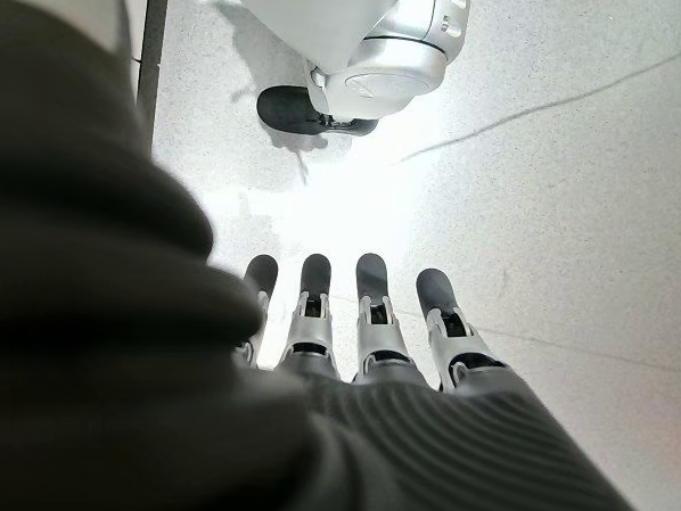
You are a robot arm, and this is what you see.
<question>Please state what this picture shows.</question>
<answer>The picture shows a robotic hand with dark fingertips extended above a pale, speckled surface, with a white and grey robotic part nearby.</answer>
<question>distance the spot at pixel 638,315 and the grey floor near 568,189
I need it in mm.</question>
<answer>Roughly 263 millimeters.</answer>
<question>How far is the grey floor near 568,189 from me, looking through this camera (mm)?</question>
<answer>Roughly 583 millimeters.</answer>
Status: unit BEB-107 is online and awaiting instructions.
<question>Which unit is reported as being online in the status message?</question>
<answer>The unit reported as online is BEB-107.</answer>
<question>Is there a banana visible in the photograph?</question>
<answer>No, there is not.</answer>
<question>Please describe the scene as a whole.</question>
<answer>Four mechanical fingers with dark tips extend from a ribbed, dark hand over a pale surface marked by thin, crack-like lines. A white, rounded mechanical part with a dark end appears at the top, and a blurred dark shape fills the left side. A bright patch of light falls near the centre of the surface.</answer>
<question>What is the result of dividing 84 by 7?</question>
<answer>The result of dividing 84 by 7 is 12.</answer>
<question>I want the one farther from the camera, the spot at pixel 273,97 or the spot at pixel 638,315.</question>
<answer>The spot at pixel 638,315.</answer>
